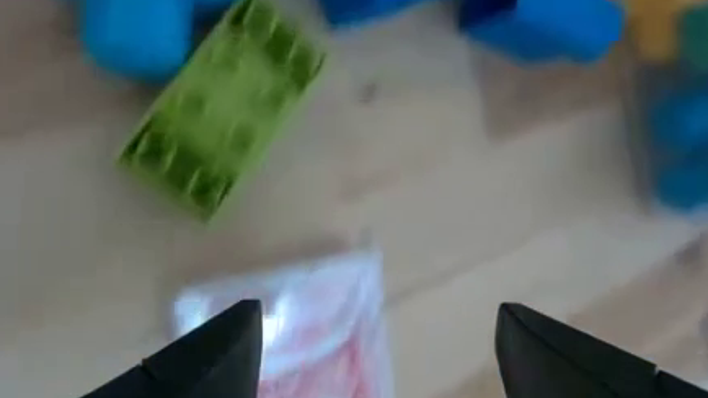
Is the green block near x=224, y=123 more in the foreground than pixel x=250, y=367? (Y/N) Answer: N
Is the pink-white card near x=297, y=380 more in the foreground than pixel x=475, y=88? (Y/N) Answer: Y
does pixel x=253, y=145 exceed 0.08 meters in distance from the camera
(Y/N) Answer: Y
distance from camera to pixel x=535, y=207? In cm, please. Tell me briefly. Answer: The depth of pixel x=535, y=207 is 23.4 centimeters.
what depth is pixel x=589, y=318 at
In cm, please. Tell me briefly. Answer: From where the picture was taken, pixel x=589, y=318 is about 25.3 centimeters away.
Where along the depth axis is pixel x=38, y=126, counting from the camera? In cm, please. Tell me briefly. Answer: From where the picture was taken, pixel x=38, y=126 is about 14.6 centimeters away.
